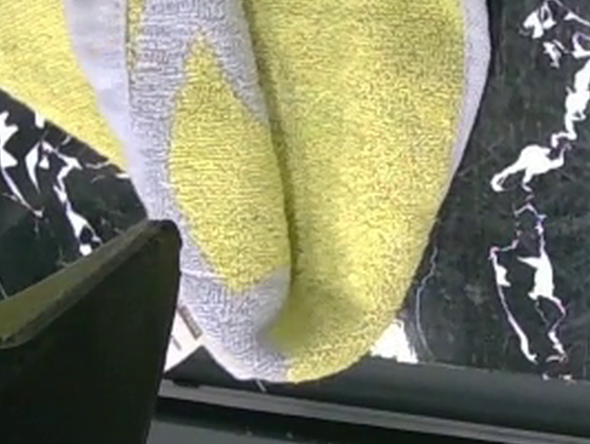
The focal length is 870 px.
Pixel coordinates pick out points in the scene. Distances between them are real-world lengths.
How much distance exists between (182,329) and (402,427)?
86 mm

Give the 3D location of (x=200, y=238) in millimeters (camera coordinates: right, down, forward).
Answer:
(-26, 4, 254)

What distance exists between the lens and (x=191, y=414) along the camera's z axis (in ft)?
1.147

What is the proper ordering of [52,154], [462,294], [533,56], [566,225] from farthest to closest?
[52,154]
[462,294]
[566,225]
[533,56]

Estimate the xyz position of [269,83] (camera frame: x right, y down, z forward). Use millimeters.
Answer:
(-7, -41, 256)

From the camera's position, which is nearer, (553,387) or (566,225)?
(566,225)

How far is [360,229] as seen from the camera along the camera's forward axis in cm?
25.1

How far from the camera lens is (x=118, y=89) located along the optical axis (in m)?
0.245

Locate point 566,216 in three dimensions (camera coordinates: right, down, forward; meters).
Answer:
(0.078, -0.001, 0.245)

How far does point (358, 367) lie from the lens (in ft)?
1.005

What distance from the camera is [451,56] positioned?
0.746ft

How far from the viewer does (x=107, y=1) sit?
23.5 centimetres

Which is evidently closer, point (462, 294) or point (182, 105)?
point (182, 105)

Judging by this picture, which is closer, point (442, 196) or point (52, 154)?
point (442, 196)

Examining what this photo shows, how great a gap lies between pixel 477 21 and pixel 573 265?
0.082 meters

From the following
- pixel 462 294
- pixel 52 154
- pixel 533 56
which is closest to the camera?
pixel 533 56

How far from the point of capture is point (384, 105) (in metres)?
0.240

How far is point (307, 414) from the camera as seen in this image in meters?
0.328

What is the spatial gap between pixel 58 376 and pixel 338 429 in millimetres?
229

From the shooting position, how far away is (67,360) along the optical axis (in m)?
0.110

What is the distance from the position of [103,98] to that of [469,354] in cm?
13.9

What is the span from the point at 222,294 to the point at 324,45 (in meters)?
0.077

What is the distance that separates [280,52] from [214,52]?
0.88 inches
